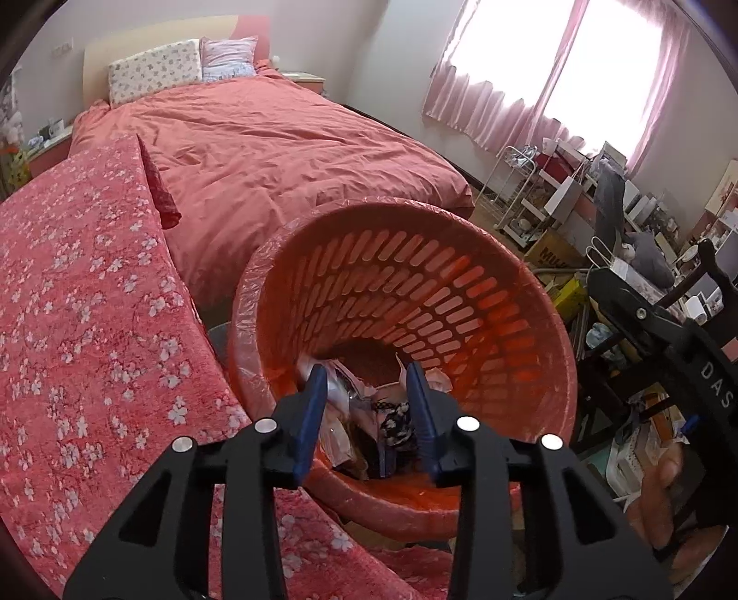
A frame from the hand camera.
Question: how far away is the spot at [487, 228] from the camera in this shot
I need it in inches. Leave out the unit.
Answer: 68.3

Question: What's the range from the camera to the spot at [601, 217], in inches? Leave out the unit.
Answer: 34.0

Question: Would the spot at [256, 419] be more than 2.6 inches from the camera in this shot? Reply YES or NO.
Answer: YES.

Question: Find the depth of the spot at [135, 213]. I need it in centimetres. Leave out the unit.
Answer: 15.9

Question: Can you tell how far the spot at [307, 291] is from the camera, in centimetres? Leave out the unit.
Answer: 26.4

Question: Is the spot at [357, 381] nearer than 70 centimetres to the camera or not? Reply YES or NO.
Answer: YES.

